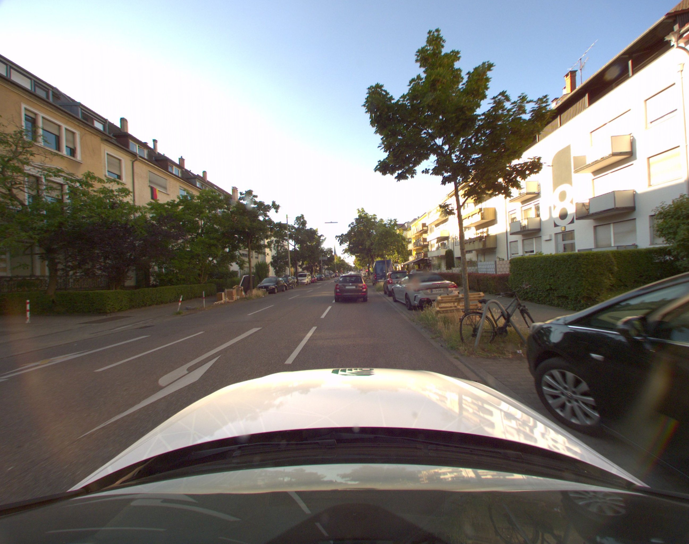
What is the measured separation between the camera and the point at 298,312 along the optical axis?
10180mm

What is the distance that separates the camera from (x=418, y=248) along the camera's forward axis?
53.6m

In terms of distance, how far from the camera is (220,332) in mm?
7271

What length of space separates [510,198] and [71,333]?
13.9 m

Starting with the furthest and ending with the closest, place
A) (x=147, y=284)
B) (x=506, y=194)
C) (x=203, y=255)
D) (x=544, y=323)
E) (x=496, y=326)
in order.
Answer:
(x=147, y=284) → (x=203, y=255) → (x=506, y=194) → (x=496, y=326) → (x=544, y=323)

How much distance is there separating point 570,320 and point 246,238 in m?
21.9

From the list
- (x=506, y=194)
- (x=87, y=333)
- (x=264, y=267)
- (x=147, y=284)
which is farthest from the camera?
(x=264, y=267)

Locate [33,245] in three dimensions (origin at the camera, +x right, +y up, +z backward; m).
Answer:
(-14.40, 1.12, -11.73)

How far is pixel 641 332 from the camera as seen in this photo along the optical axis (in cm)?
179

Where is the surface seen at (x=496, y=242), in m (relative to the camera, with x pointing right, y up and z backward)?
(14.62, 2.75, -25.59)

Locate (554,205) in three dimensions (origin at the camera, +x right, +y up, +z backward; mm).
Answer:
(14522, 4562, -18284)

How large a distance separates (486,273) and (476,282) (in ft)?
2.44

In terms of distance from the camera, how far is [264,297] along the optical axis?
2037cm

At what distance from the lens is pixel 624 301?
6.56 feet

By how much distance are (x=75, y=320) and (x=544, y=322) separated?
16091mm

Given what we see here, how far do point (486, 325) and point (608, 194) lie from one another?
47.0ft

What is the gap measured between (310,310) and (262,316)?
6.50 ft

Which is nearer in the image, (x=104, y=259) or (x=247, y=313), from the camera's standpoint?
(x=247, y=313)

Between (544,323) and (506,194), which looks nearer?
(544,323)

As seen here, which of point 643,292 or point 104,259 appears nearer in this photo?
point 643,292

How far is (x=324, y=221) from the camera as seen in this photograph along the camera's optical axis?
32.2 m

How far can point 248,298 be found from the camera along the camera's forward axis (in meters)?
18.5

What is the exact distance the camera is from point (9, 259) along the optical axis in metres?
13.2
